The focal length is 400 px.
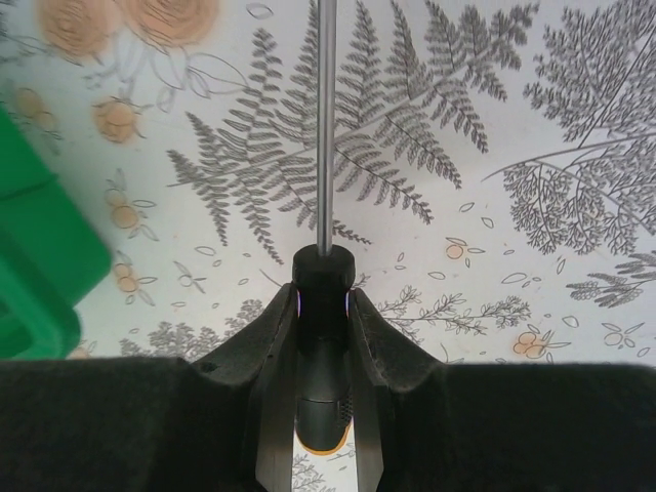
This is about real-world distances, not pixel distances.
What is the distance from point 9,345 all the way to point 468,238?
7.55 inches

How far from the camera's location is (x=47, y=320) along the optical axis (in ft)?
0.462

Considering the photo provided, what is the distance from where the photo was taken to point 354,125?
166 millimetres

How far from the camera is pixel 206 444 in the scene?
0.145ft

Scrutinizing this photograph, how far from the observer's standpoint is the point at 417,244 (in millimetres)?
185

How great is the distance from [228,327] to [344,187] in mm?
97

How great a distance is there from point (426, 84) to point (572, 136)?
2.49 inches

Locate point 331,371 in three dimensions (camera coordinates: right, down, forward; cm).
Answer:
(0.1, 4.4, 13.8)

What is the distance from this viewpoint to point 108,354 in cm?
22.4

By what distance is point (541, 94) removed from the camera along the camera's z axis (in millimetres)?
157

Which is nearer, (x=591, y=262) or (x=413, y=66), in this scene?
(x=413, y=66)

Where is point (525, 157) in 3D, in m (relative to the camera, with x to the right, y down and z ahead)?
(0.081, -0.036, 0.166)

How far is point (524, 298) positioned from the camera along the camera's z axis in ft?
0.630

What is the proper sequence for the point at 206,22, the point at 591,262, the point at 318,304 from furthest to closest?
the point at 591,262 → the point at 206,22 → the point at 318,304

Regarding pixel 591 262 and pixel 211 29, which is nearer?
pixel 211 29

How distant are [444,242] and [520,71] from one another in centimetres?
7.5

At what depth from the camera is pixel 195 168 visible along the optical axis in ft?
0.585

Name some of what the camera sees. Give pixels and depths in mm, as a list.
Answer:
- screwdriver [325, 272]: 131 mm
